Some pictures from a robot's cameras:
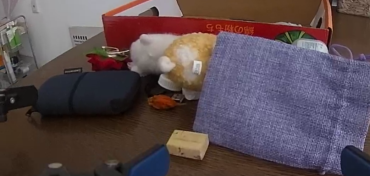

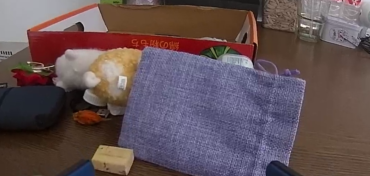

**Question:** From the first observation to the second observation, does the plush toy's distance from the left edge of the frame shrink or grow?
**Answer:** shrink

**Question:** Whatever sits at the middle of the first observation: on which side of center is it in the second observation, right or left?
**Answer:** left

